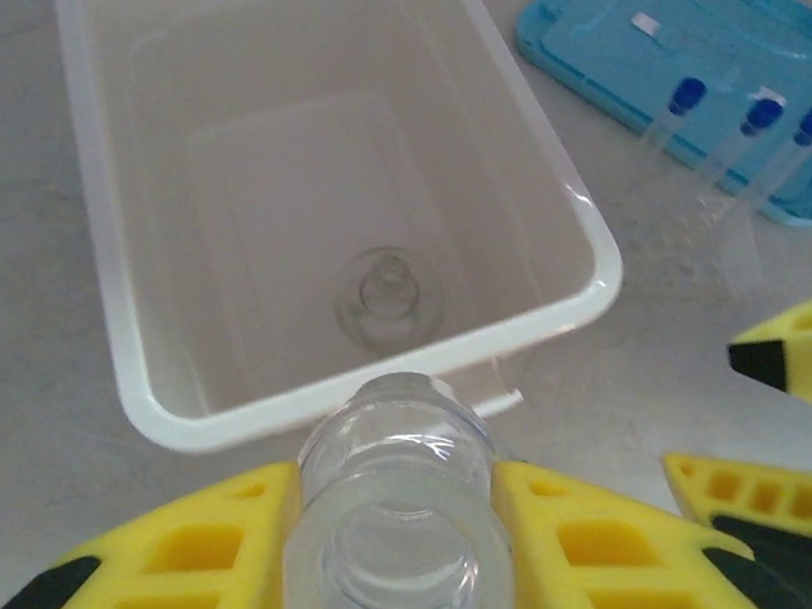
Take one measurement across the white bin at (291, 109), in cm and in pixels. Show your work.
Actual span ≈ 23.7 cm
Edge pixels: (89, 207), (552, 130)
Span in pixels = √((552 - 89)² + (207 - 130)²) = 469 px
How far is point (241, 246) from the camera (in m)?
0.442
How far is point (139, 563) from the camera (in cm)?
6.2
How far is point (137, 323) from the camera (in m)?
0.241
